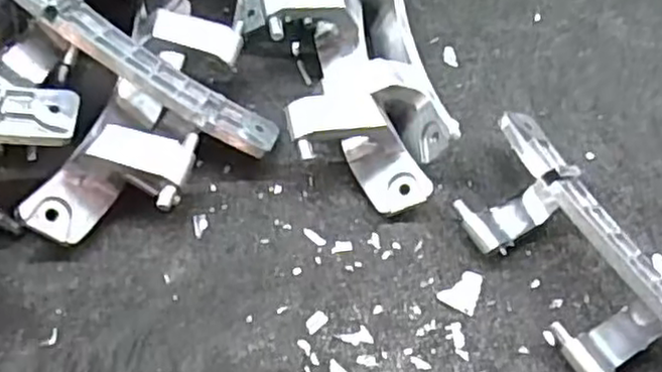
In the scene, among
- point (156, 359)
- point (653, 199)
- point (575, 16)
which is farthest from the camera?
point (575, 16)

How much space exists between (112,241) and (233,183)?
0.063 m

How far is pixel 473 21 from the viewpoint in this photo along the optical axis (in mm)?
418

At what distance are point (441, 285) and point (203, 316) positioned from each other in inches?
4.34

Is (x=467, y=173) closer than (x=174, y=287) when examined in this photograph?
No

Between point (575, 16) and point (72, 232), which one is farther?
point (575, 16)

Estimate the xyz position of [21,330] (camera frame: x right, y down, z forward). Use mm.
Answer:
(-135, 63, 315)

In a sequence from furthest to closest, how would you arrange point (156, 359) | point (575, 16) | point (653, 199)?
point (575, 16) > point (653, 199) > point (156, 359)

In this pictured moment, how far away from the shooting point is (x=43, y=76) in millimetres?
345

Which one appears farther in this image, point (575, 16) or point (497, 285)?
point (575, 16)

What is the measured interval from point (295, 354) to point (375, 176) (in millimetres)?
96

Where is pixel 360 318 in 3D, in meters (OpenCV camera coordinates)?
(0.013, 0.060, 0.322)

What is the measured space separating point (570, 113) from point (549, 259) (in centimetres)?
9.1

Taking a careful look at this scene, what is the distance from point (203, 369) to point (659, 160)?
254 millimetres

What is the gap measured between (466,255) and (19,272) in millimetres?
206

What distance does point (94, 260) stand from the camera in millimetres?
332

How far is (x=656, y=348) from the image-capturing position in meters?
0.318

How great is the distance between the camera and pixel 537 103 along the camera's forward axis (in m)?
0.390

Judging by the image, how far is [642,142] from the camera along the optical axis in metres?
0.377

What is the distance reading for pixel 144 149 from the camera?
322 millimetres

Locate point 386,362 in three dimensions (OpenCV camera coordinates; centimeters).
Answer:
(2.4, 7.8, 31.1)

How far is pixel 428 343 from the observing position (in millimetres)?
317

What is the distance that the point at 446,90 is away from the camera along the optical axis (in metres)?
0.392
